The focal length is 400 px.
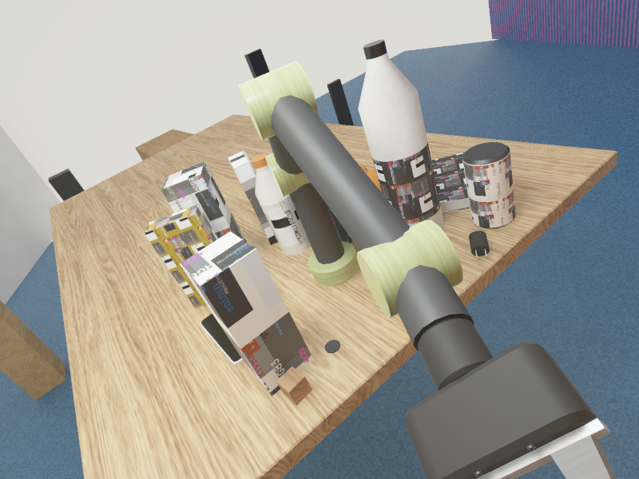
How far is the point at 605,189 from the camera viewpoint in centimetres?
202.9

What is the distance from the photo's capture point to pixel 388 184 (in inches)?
24.64

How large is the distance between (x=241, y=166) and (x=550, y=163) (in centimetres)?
56.7

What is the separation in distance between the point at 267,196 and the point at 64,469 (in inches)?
69.87

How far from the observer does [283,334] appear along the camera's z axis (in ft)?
1.623

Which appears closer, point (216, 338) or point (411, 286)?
point (411, 286)

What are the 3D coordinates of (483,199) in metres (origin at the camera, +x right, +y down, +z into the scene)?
(0.249, -0.060, 0.610)

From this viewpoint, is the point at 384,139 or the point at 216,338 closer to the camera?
the point at 384,139

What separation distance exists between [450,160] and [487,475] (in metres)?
0.682

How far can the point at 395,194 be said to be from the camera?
2.067 feet

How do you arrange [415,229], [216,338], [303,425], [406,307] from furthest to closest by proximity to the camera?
1. [216,338]
2. [303,425]
3. [415,229]
4. [406,307]

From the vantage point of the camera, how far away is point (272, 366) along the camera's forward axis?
1.638 ft

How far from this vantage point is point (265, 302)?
46.6cm

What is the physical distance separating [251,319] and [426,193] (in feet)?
1.114

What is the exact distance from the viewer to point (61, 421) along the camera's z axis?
1967 mm

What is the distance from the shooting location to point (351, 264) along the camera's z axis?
2.109 feet

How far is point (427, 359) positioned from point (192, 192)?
0.503 metres

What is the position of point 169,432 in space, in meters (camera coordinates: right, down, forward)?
(-0.194, 0.250, 0.521)

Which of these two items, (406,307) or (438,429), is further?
(406,307)

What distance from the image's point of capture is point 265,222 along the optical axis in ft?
2.633

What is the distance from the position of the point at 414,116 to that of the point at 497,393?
1.384ft

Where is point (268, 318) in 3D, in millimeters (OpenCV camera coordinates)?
(-60, 93, 475)

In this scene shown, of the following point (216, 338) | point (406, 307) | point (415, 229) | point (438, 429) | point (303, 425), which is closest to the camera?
point (438, 429)
